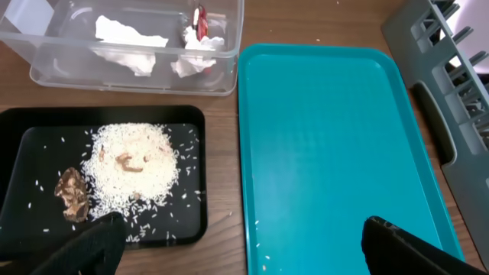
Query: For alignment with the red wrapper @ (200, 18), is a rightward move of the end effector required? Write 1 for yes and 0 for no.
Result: 0
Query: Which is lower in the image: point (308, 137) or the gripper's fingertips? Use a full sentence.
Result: The gripper's fingertips are lower in the image.
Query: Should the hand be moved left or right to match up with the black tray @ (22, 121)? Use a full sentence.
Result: Horizontally, the black tray @ (22, 121) is offset from the gripper to the left.
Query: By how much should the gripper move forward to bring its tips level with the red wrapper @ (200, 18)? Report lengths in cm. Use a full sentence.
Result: Along where the gripper points, the separation between its tips and the red wrapper @ (200, 18) is 38.1 centimetres.
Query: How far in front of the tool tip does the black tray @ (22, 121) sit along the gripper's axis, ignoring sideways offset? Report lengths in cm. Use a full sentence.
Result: The forward offset of the black tray @ (22, 121) from the gripper's fingertips along the gripper's pointing direction is 24.3 centimetres.
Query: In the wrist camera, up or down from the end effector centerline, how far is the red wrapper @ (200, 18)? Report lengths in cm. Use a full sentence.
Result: To line the gripper up with the red wrapper @ (200, 18) in its own frame, it must move 7.0 centimetres up.
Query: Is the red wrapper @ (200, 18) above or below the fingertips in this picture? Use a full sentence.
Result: The red wrapper @ (200, 18) appears above the fingertips in the picture.
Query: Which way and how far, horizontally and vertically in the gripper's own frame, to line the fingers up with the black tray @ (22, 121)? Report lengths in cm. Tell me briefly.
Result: It's 30.8 centimetres left and 5.7 centimetres down.
